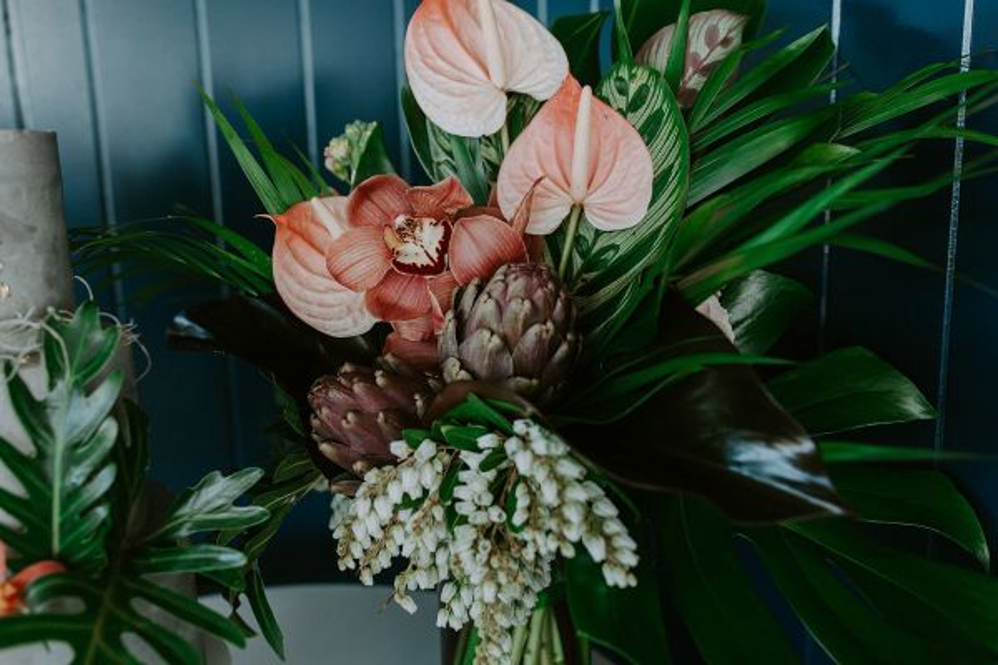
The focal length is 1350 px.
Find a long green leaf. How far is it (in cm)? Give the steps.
Pixel: (849, 393)
Opposite edges: (769, 388), (930, 404)
Apparent size = √((930 − 769)² + (404 − 388)²) = 162 px
True size ≈ 10.6 cm
Distance from the camera = focal length × true size / apparent size = 1350 × 10.6 / 162 = 88.3 cm
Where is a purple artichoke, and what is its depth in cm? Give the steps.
Pixel: (513, 333)
Opposite edges: (441, 339), (574, 326)
Apparent size = √((574 − 441)² + (339 − 326)²) = 134 px
True size ≈ 7.4 cm
Distance from the camera = focal length × true size / apparent size = 1350 × 7.4 / 134 = 74.6 cm
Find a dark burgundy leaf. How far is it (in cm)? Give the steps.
Pixel: (716, 438)
Opposite edges: (646, 404), (845, 507)
Apparent size = √((845 − 646)² + (507 − 404)²) = 224 px
True size ≈ 11.6 cm
Distance from the camera = focal length × true size / apparent size = 1350 × 11.6 / 224 = 69.9 cm
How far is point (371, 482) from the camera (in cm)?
76.7
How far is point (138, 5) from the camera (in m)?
1.129
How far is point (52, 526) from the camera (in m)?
0.719
